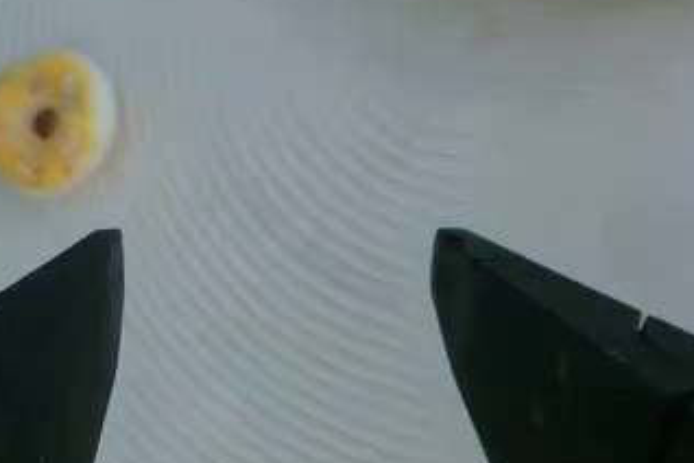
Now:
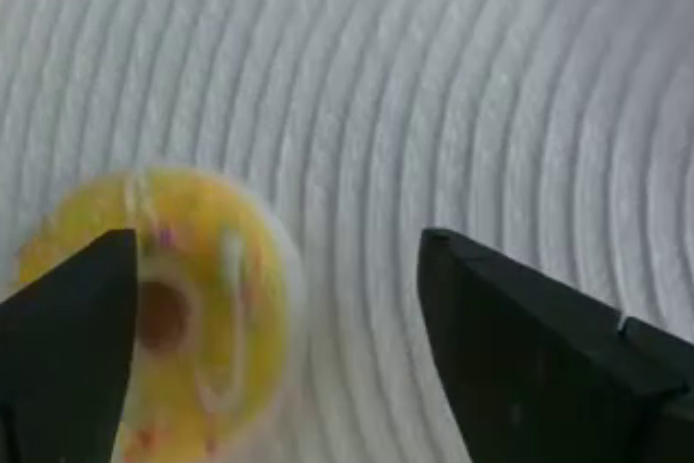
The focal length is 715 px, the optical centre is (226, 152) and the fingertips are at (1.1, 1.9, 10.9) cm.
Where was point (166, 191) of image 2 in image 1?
[54, 62]
